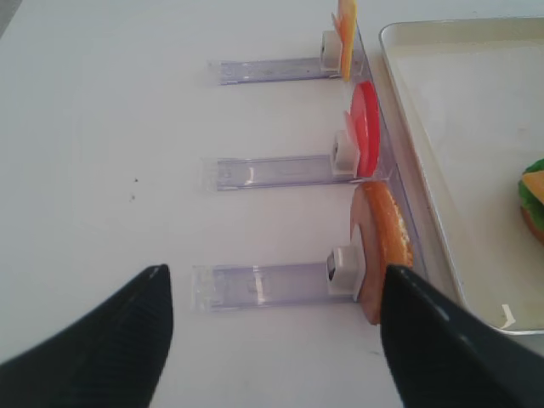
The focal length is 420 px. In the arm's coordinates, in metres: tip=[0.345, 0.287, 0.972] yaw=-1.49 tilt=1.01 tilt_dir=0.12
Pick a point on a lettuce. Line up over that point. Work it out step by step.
Lettuce: at (531, 204)
Where the gripper would land: (293, 400)
Gap right in the image ~ 0.178 m
Gap up in the image ~ 0.118 m
Image right, in the arm's axes = (cos(yaw), sin(yaw)) = (cos(-1.49), sin(-1.49)) = (0.081, -0.997)
Image up, in the arm's axes = (-sin(yaw), cos(yaw)) = (0.997, 0.081)
Move = gap right * image right + gap up * image up = 0.178 * (0.081, -0.997) + 0.118 * (0.997, 0.081) = (0.132, -0.168) m
Goal = tip + move = (0.345, 0.287) + (0.132, -0.168) = (0.477, 0.119) m
Distance to move = sqrt(0.132**2 + (-0.168)**2) = 0.214 m
Lined up before moving (within 0.02 m)? 0.214 >= 0.02, so no
